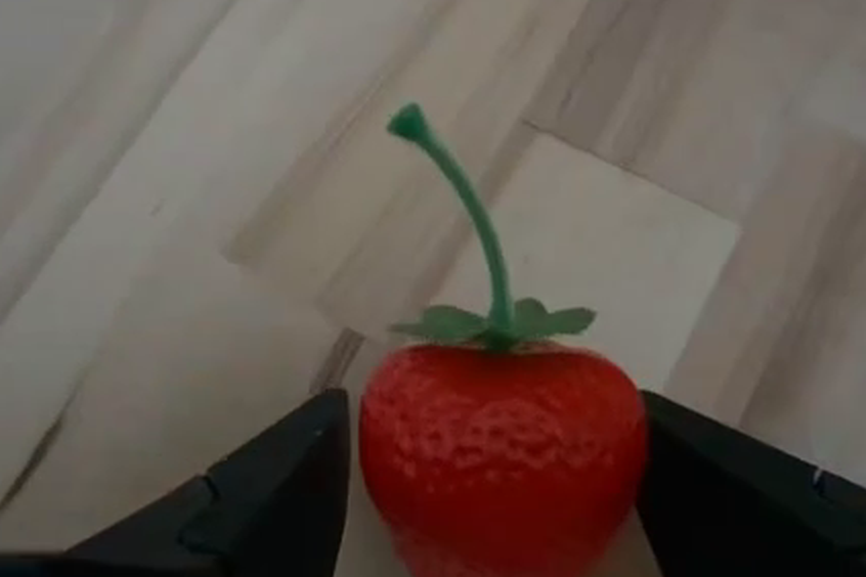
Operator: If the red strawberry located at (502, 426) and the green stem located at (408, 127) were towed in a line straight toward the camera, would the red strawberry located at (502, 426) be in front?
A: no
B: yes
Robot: B
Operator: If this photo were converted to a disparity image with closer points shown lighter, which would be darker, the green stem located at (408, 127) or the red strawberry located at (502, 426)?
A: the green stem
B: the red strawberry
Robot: A
